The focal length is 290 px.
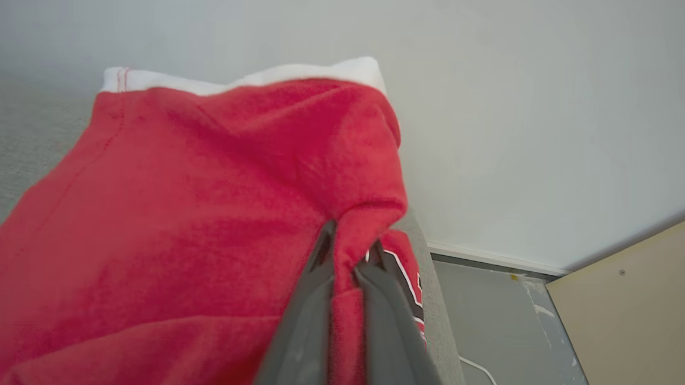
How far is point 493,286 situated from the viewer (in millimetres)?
679

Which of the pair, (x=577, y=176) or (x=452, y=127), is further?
(x=577, y=176)

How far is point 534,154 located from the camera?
43.7 centimetres

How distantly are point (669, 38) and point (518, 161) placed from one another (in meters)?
0.217

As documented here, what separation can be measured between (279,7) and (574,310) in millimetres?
881

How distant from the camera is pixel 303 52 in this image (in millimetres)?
335

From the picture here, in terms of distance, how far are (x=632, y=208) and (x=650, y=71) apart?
331 mm

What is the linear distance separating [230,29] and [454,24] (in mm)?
233

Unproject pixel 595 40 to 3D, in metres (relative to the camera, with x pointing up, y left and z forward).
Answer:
(0.175, -0.289, 0.323)

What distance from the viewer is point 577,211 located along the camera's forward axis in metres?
0.537

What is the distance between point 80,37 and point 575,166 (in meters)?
0.677

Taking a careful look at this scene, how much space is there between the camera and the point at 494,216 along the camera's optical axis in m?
0.539

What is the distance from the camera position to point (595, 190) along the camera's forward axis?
19.58 inches

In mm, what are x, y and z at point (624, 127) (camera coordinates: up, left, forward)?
(97, -414, 404)

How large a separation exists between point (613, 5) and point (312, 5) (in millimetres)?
316

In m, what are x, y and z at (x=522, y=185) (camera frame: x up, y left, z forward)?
(0.012, -0.308, 0.484)

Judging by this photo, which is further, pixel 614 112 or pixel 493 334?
pixel 493 334

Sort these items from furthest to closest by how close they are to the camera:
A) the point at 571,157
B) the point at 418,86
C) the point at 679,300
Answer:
the point at 679,300
the point at 571,157
the point at 418,86

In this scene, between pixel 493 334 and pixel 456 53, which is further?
pixel 493 334

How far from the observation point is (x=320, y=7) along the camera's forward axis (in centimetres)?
30.5

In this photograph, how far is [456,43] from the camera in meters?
0.328

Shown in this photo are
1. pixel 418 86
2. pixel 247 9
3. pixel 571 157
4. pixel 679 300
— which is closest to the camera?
pixel 247 9

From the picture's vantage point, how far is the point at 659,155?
44.1 cm
